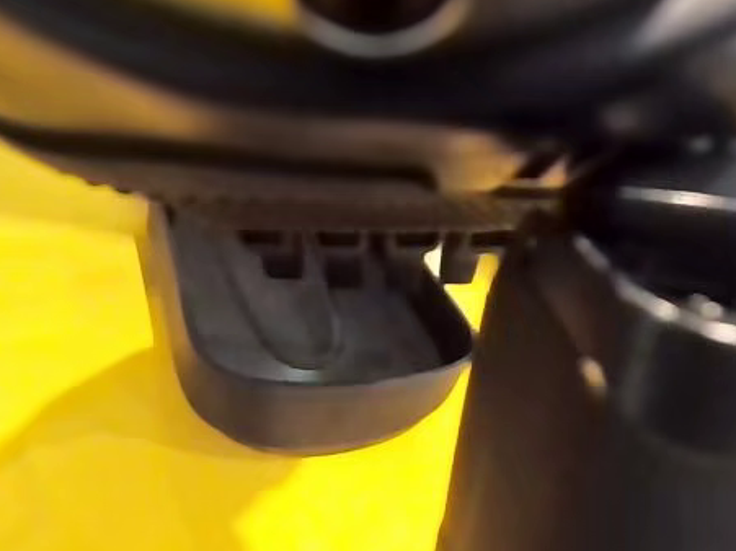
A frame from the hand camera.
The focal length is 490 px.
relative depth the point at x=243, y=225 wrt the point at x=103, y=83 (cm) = 3.6
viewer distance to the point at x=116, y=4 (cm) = 4.6
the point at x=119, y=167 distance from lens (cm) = 6.4
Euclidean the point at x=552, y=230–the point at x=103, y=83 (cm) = 5.5
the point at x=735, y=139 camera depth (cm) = 6.0
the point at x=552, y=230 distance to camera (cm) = 6.3
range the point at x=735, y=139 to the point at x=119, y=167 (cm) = 7.8
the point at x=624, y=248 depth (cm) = 5.6
